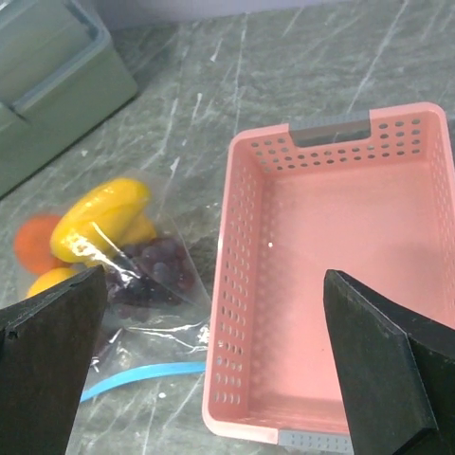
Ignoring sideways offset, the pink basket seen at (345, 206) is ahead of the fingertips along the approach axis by 23 cm.
